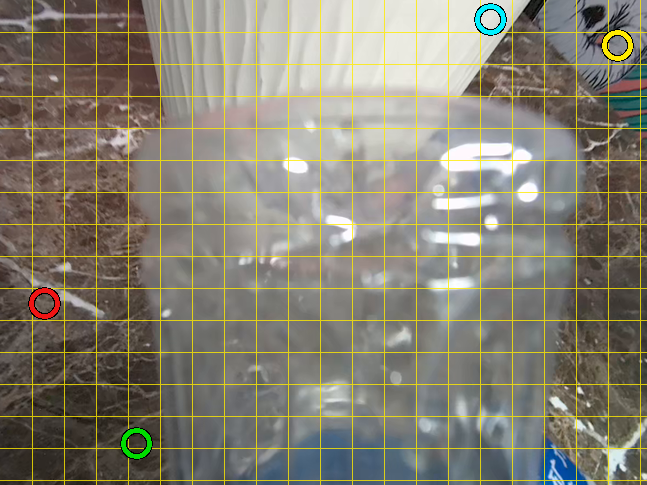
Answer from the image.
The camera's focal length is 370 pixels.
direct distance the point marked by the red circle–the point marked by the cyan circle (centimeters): 29.1
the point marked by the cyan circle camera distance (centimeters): 16.6
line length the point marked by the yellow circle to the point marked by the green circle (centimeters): 85.3
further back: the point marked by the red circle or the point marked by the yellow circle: point marked by the yellow circle
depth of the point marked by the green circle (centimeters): 21.2
